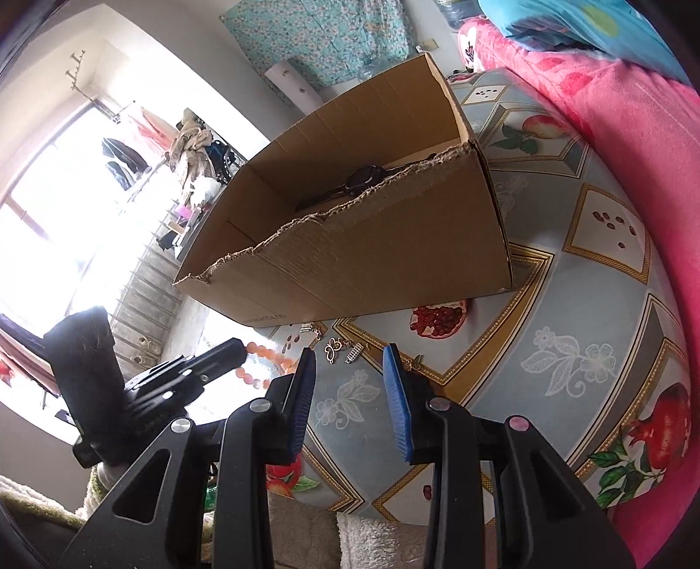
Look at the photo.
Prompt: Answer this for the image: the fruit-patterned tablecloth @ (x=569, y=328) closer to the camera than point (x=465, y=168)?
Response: No

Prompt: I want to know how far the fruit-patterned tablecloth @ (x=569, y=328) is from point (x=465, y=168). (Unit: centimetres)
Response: 11.3 cm

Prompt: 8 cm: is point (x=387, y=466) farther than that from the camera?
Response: Yes

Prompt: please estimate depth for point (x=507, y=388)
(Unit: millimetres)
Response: 131 mm

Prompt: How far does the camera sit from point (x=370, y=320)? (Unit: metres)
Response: 0.222 m

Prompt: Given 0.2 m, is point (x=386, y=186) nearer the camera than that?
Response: Yes

